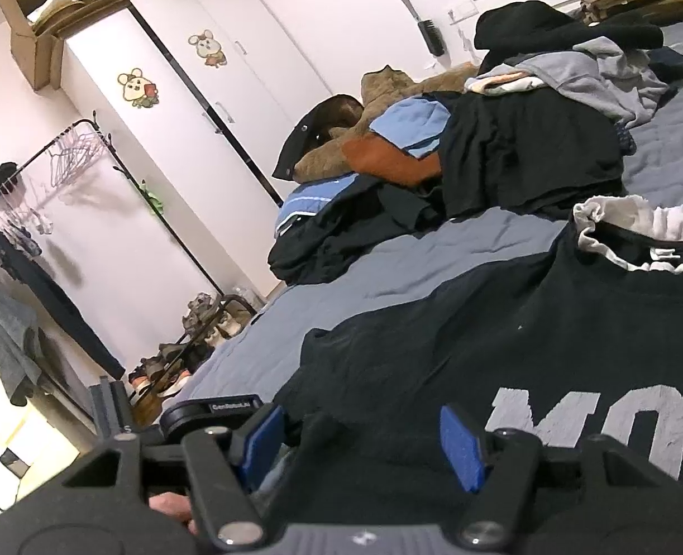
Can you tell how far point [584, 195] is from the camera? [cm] About 37.7 cm.
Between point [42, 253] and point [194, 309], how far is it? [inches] About 36.7 in.
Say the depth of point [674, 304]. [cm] About 21.8 cm.
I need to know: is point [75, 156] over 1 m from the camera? Yes.
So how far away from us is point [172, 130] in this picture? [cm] About 185.3 cm.
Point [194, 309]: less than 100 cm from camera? No.
